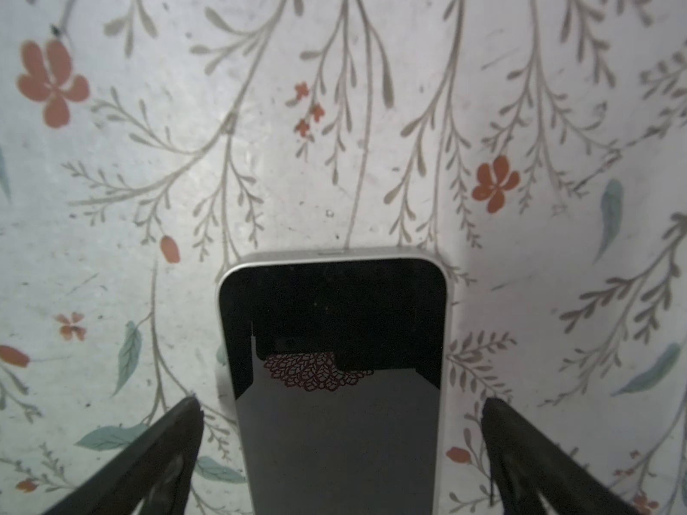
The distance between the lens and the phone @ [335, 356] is 4.0 inches.
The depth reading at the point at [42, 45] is 2.9 inches.
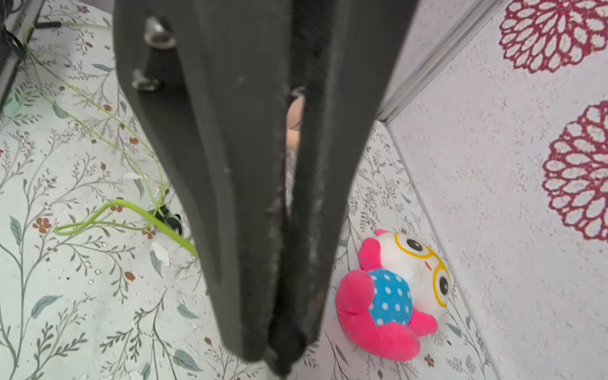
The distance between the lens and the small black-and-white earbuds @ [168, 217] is 16.0 inches.
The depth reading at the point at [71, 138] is 15.8 inches.
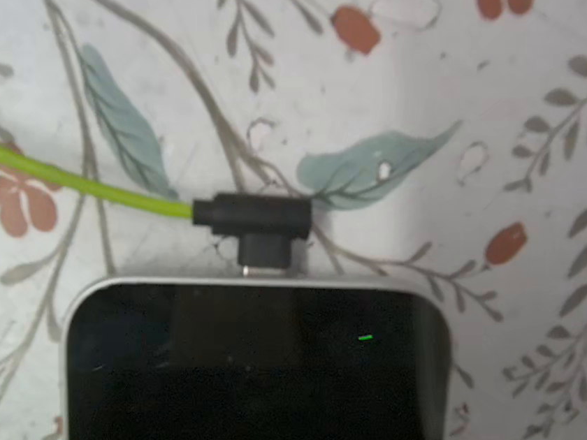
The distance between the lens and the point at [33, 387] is 3.4 inches.
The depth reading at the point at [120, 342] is 3.1 inches.
